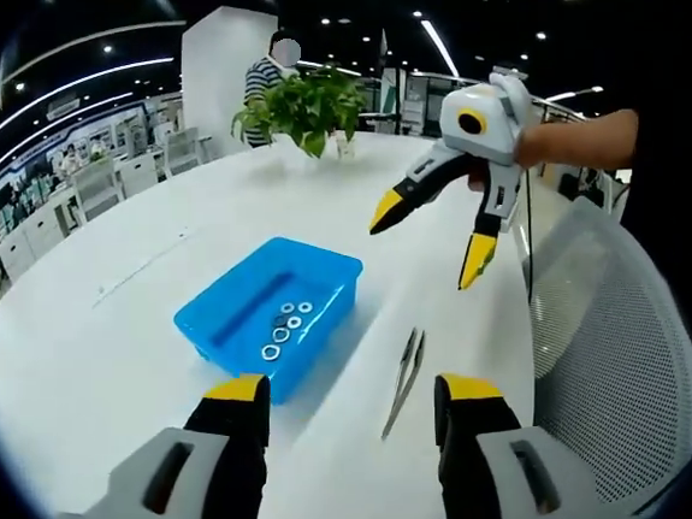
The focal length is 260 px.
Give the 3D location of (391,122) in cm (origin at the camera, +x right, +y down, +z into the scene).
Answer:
(42.2, -129.0, 212.0)

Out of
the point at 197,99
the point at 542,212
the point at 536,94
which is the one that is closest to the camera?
the point at 197,99

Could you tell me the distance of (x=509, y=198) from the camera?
0.196 metres

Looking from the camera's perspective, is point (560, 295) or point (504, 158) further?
point (560, 295)

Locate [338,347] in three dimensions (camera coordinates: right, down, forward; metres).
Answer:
(-0.007, 0.086, 0.240)

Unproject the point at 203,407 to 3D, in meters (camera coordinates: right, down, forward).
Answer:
(-0.053, 0.055, 0.072)

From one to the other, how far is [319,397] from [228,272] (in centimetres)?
15.5

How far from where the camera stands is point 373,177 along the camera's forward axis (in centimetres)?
71.0

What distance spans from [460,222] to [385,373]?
37.8 centimetres

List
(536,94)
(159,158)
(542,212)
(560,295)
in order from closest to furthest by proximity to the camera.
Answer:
(560,295)
(159,158)
(542,212)
(536,94)

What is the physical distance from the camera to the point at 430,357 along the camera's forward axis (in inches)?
8.98

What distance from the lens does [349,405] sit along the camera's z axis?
18.9 cm

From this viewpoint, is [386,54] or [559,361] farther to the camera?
[386,54]

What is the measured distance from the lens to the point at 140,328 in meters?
0.236

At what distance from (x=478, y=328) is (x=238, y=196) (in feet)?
1.915

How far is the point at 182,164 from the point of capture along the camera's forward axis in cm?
213.9

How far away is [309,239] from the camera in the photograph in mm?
414

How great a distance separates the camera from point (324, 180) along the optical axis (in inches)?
26.99

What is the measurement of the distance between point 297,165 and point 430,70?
5647 mm

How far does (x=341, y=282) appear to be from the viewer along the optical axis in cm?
28.8

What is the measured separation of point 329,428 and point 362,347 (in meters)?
0.090

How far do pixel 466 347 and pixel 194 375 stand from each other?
279mm

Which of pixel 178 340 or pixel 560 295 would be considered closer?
pixel 178 340
